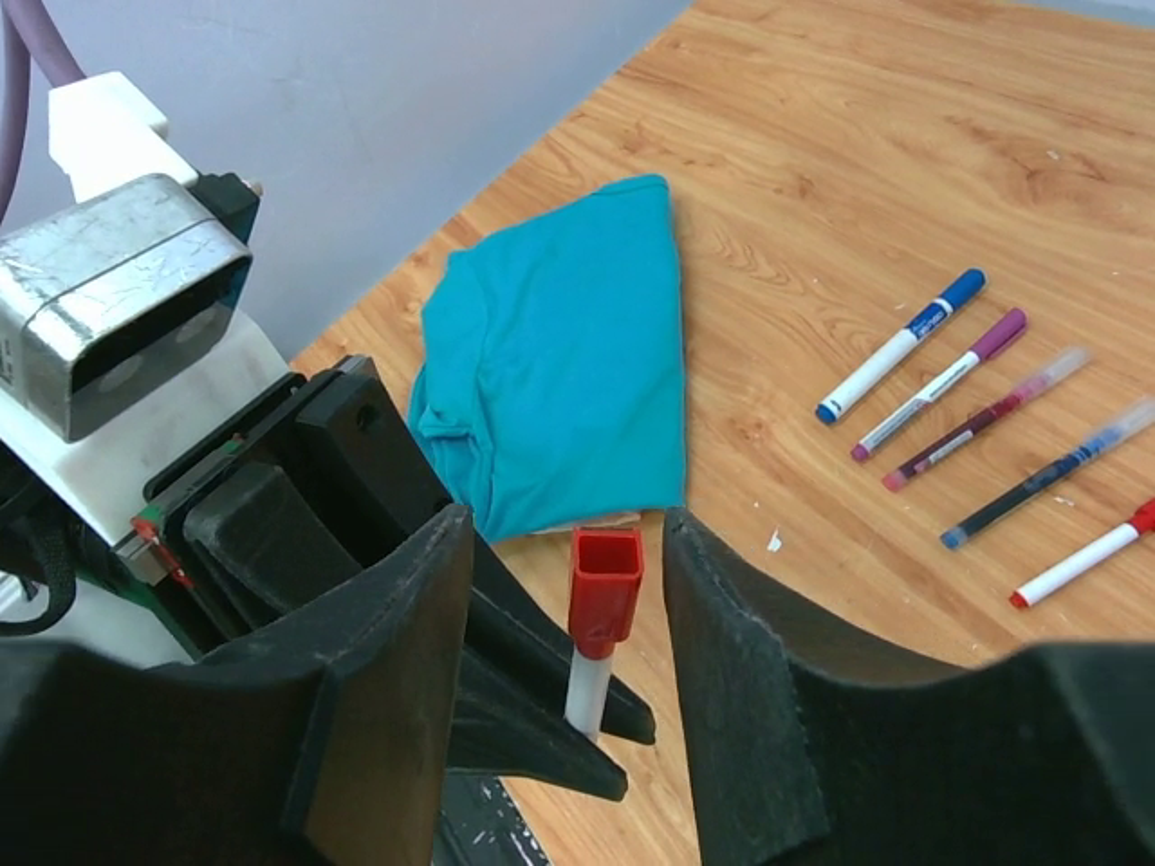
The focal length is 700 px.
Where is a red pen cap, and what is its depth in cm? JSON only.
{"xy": [607, 567], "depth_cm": 13.3}
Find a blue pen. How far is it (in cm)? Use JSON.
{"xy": [1141, 414], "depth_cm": 39.0}
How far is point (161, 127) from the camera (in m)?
0.147
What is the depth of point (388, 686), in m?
0.084
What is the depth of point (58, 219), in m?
0.119
